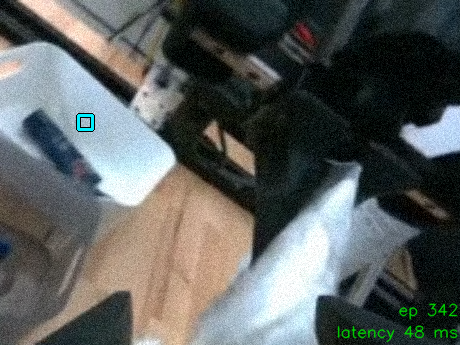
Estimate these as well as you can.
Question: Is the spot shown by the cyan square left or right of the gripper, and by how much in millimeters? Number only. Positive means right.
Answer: -133

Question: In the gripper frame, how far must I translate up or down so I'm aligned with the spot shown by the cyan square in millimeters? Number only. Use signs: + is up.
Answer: 12

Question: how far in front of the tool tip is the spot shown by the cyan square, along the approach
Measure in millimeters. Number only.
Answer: 426

